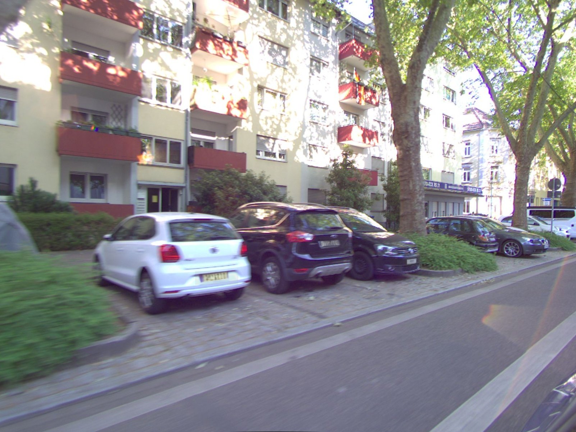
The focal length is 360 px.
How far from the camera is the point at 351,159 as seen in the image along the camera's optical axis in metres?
21.4

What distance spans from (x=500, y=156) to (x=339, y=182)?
121ft

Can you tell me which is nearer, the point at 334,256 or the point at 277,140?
the point at 334,256

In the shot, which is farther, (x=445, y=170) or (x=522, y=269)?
(x=445, y=170)

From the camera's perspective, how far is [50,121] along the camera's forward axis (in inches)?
535

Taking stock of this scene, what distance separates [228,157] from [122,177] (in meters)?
5.11

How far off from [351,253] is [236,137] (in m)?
14.0

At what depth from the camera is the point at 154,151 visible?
796 inches

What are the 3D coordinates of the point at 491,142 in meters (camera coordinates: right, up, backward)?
(27.06, 9.43, -48.40)

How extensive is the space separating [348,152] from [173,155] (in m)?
10.2

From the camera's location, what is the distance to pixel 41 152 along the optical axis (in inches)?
527

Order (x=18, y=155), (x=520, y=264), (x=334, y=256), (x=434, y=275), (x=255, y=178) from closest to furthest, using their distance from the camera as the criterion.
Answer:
(x=334, y=256) → (x=434, y=275) → (x=520, y=264) → (x=18, y=155) → (x=255, y=178)

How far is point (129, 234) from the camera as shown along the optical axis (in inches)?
236

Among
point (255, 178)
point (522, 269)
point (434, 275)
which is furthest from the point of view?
point (255, 178)

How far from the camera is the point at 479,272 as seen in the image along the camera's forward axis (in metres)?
9.46

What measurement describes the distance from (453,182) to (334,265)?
1221 inches

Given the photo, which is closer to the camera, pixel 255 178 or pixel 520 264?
pixel 520 264

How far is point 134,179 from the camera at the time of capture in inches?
623

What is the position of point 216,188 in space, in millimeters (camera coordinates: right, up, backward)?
(-3006, 1116, -14923)

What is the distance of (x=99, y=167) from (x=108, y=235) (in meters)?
11.1

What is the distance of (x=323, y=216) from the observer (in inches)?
306

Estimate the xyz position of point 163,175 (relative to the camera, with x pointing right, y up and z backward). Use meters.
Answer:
(-5.93, 1.83, -16.78)

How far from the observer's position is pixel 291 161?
22146 mm
